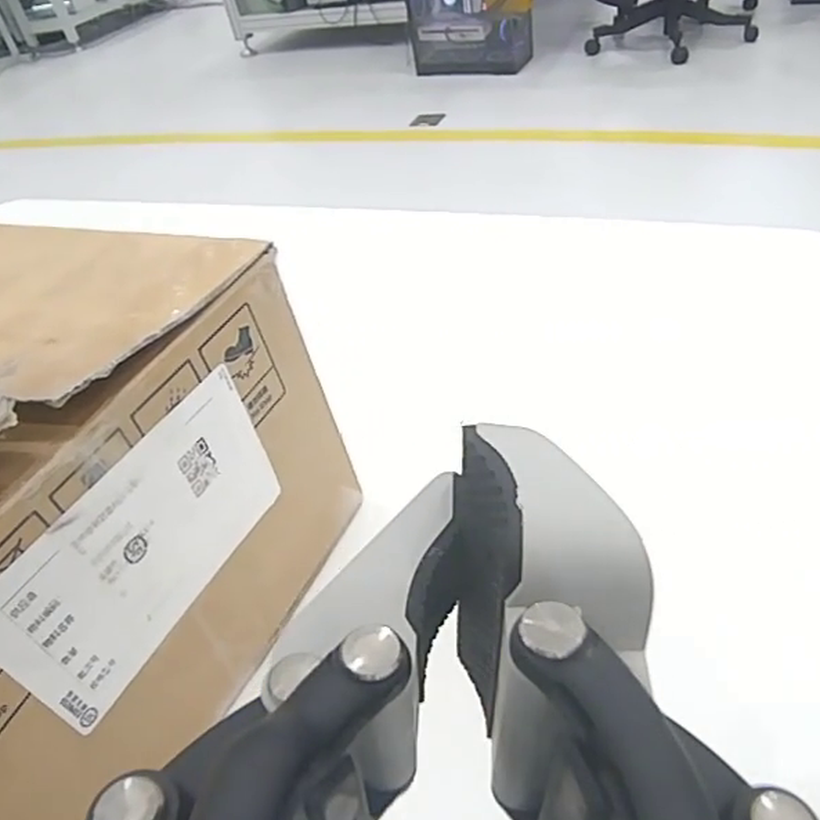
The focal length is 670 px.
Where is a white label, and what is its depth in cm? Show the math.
Position in the image: (125, 560)
Edges: (18, 681), (252, 426)
Span in the image = sqrt((252 - 18)**2 + (681 - 426)**2) = 346 px
True span ~ 12.7 cm
Depth = focal length * true span / span in the image = 670 * 12.7 / 346 = 24.6 cm
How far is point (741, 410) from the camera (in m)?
0.40
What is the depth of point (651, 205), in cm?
186.4
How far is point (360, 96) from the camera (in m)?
2.76
